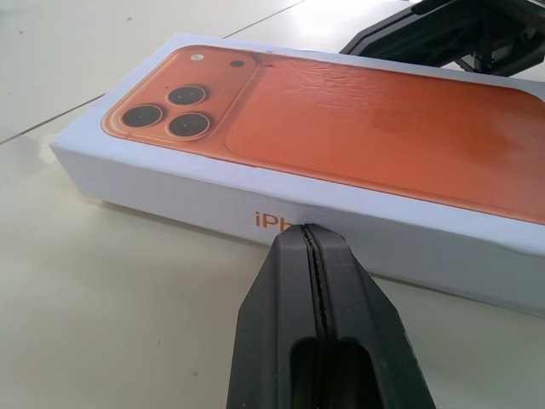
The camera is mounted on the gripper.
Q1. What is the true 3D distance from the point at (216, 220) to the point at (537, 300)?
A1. 9.8 cm.

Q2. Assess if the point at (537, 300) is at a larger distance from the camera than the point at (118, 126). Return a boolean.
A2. False

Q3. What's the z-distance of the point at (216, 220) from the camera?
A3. 11.2 cm.

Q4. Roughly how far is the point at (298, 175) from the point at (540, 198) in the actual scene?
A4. 6.6 cm.

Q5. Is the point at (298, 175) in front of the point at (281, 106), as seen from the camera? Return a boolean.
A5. True

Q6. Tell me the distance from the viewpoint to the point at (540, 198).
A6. 8.9 cm.

